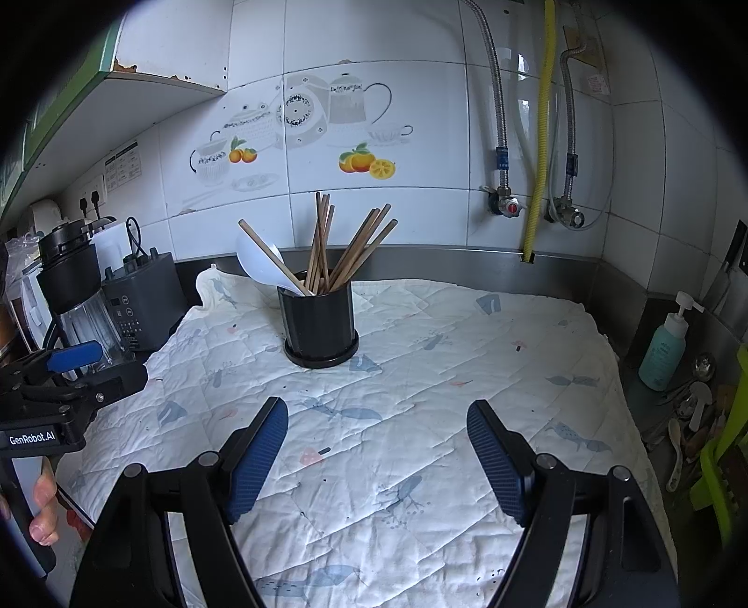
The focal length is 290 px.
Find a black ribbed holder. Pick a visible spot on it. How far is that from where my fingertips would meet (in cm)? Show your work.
Where the fingertips would meet: at (378, 402), depth ≈ 12.9 cm
Black ribbed holder: at (320, 332), depth ≈ 36.8 cm
Ahead = object depth − fingertip depth = 36.8 − 12.9 = 23.9 cm
Right of the fingertips ≈ -7.2 cm
Down from the fingertips ≈ -2.5 cm
Total distance = √(ahead² + right² + down²) = √(23.9² + (-7.2)² + (-2.5)²) = 25.1 cm
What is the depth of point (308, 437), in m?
0.285
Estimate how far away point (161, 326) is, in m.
0.440
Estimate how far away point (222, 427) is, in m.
0.290
